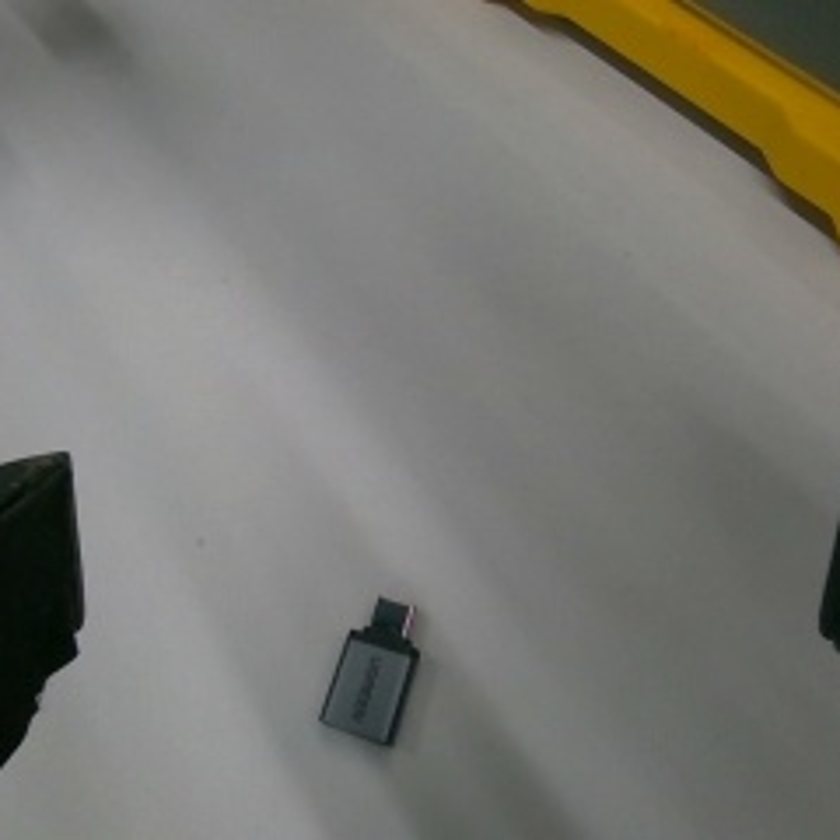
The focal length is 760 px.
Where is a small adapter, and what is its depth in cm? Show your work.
Location: (362, 708)
Edge pixels: (355, 732), (398, 602)
Span in the image = √((398 - 355)² + (732 - 602)²) = 137 px
True span ≈ 2.6 cm
Distance from the camera = focal length · true span / span in the image = 760 · 2.6 / 137 = 14.4 cm
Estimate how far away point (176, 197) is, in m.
0.222
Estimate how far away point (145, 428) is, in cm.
18.5
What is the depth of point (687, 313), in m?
0.183
